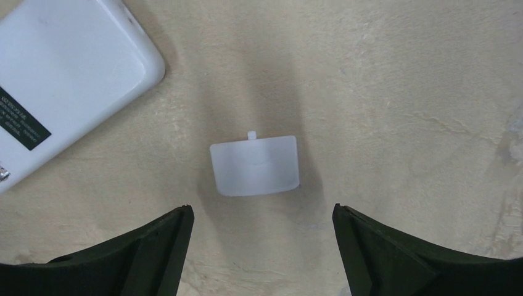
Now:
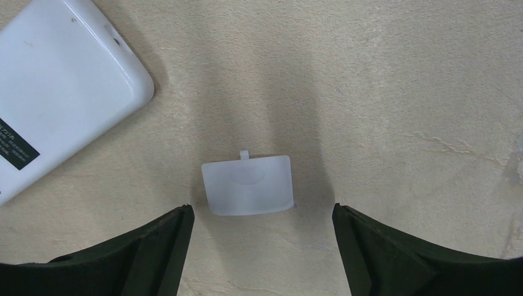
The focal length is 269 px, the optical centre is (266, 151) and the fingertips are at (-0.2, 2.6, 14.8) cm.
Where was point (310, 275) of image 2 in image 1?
[314, 255]
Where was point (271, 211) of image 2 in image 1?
[277, 191]
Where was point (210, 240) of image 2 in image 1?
[216, 222]
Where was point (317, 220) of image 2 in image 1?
[321, 200]
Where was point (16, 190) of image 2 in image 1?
[25, 172]
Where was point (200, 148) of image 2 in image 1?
[208, 129]
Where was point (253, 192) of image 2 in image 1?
[260, 172]
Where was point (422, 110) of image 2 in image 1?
[421, 91]
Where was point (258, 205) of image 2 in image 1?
[264, 185]
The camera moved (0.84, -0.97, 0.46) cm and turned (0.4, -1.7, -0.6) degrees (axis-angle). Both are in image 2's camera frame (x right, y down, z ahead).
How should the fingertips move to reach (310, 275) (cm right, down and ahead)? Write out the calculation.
Match in image 1: (314, 255)
Lens distortion: small
With the camera's turn undone = (314, 255) rotated by (-0.4, 1.7, 0.6) degrees = (321, 258)
Shift in y = 258 - 275 = -17 px
Pixels from centre = 258 - 151 = 107 px
Depth = (focal length × move down - pixels from centre × move ahead) / shift = (269 × (-0.97) - 107 × 0.46) / (-17) = (-260.93 - 49.22) / (-17) = -310.15 / (-17) = 18.2 cm
Right of the camera = (x - centre x) × depth / focal length = (310 - 266) × 18.2 / 269 = 3.0 cm
Down from the camera = (y - centre y) × depth / focal length = (275 - 151) × 18.2 / 269 = 8.4 cm
Offset = (right, down, depth) - fingertips = (3.0, 8.4, 18.2) - (-0.2, 2.6, 14.8) = (3.2, 5.8, 3.4) cm
Would closing now pinch that exact spot? no
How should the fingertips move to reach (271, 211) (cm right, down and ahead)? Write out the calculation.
Match in image 1: (277, 191)
Lens distortion: small
With the camera's turn undone = (277, 191) rotated by (-0.4, 1.7, 0.6) degrees = (285, 193)
Shift in y = 193 - 211 = -18 px
Pixels from centre = 193 - 151 = 42 px
Depth = (focal length × move down - pixels from centre × move ahead) / shift = (269 × (-0.97) - 42 × 0.46) / (-18) = (-260.93 - 19.32) / (-18) = -280.25 / (-18) = 15.6 cm
Right of the camera = (x - centre x) × depth / focal length = (271 - 266) × 15.6 / 269 = 0.3 cm
Down from the camera = (y - centre y) × depth / focal length = (211 - 151) × 15.6 / 269 = 3.5 cm
Offset = (right, down, depth) - fingertips = (0.3, 3.5, 15.6) - (-0.2, 2.6, 14.8) = (0.5, 0.9, 0.8) cm
Would closing now pinch that exact spot? maybe
